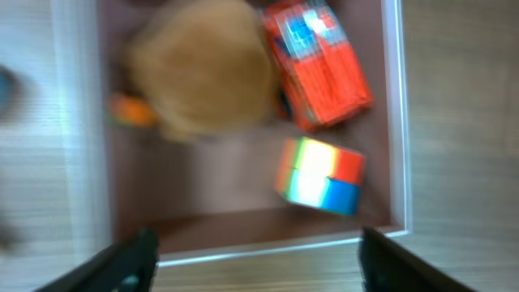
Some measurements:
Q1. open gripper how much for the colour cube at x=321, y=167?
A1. 1.9 inches

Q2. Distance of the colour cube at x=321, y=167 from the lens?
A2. 7.9 inches

